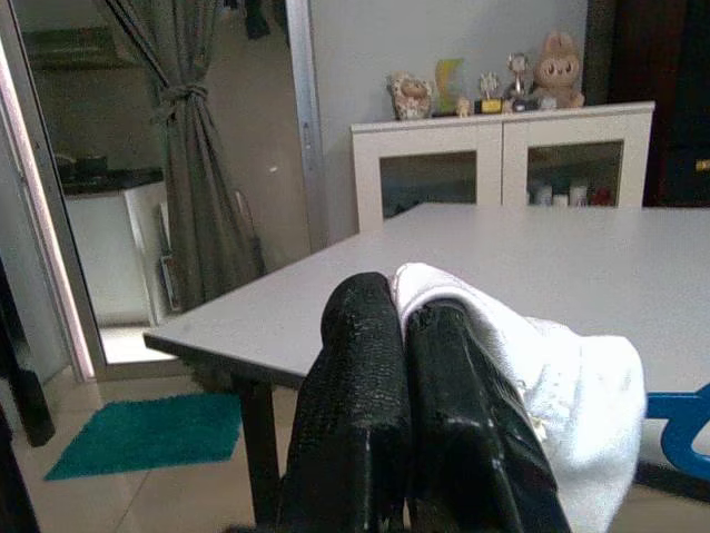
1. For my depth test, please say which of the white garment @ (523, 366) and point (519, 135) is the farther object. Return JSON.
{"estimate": "point (519, 135)"}
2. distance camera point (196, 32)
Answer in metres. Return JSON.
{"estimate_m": 1.254}
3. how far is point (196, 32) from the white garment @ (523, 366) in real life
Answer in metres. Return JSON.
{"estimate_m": 1.428}
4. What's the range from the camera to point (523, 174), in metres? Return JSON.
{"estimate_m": 1.115}
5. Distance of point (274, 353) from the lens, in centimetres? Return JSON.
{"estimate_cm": 36.3}
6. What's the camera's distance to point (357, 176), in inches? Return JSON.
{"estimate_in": 43.1}
